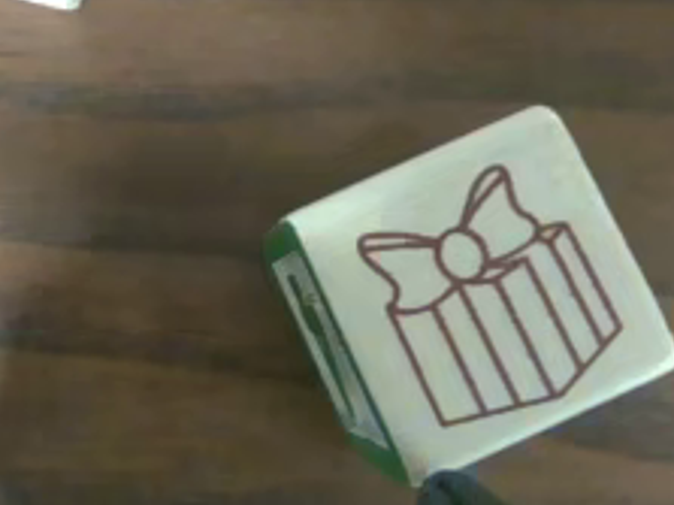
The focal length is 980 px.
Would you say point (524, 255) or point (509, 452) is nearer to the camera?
point (524, 255)

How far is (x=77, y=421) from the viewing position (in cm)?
12.3

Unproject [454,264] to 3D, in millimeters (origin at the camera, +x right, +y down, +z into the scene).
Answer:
(11, 1, 103)

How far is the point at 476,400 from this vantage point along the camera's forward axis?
0.102 metres

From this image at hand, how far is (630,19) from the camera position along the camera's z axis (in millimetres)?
142

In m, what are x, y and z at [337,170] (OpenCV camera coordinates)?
(0.000, -0.011, 0.133)

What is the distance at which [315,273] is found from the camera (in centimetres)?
10.1

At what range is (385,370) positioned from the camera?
0.101 m

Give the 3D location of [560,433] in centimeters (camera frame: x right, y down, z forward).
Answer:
(2.7, 2.3, 13.5)

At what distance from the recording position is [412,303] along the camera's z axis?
10.2 cm

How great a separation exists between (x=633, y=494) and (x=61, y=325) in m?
0.075

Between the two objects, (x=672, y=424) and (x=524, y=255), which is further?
(x=672, y=424)

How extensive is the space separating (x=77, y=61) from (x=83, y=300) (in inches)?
1.27

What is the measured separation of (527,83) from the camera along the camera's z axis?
139 mm

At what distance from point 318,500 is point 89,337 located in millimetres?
36

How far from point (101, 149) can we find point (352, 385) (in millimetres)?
47

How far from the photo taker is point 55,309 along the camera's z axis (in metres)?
0.124

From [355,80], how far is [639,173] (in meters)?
0.039

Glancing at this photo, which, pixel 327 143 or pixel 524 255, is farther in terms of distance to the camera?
pixel 327 143

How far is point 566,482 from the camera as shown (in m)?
0.134
